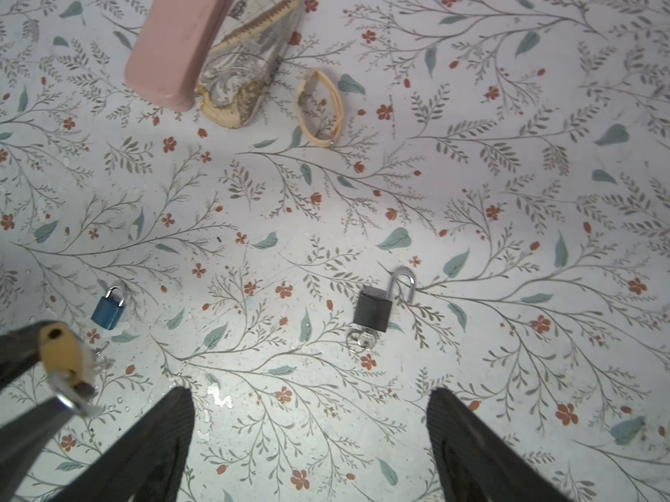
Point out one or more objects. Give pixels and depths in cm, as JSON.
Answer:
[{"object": "brass padlock", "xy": [62, 354], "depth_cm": 10.1}, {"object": "small blue padlock", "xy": [109, 308], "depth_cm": 27.4}, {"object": "black padlock", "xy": [374, 311], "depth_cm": 27.0}]

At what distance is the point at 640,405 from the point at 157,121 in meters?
0.54

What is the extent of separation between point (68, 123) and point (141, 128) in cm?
9.2

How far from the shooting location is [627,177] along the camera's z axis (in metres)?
0.29

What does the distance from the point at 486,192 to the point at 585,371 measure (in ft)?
0.57

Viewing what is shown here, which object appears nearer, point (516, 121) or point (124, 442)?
point (124, 442)

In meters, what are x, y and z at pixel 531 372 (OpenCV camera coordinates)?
(0.179, 0.105, 0.278)

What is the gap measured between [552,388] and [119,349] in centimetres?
42.5

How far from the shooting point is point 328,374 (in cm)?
27.8

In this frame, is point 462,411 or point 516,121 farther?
point 516,121

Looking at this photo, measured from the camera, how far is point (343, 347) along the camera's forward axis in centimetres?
28.0

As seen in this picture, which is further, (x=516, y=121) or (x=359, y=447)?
(x=516, y=121)

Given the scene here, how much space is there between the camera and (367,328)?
0.913ft

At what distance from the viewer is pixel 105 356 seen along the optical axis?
11.02 inches

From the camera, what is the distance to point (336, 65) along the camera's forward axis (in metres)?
0.30

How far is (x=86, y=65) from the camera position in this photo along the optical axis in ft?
0.99

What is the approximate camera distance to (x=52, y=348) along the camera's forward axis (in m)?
0.10

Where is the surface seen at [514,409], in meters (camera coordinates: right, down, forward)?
(0.162, 0.136, 0.276)
